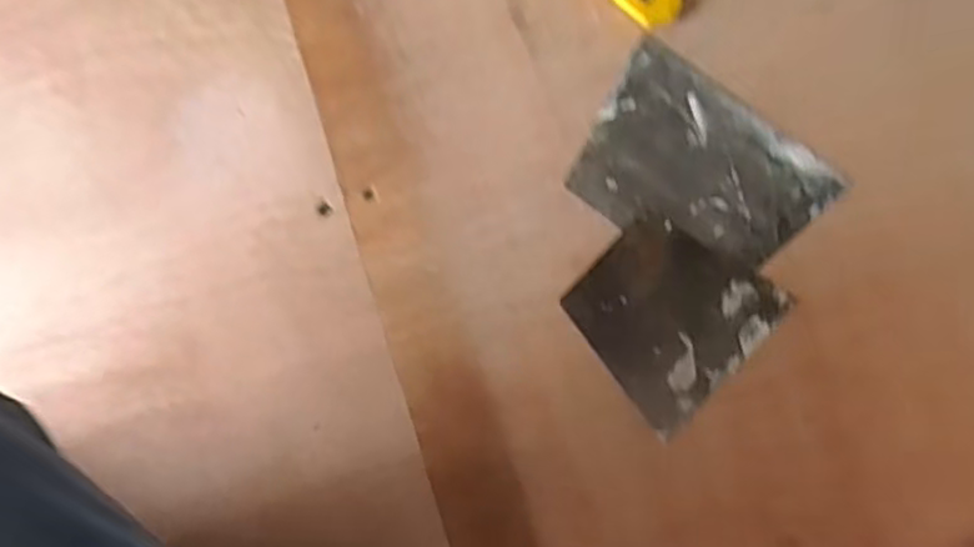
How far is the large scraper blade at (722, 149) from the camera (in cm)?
48.4
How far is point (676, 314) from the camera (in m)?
0.477
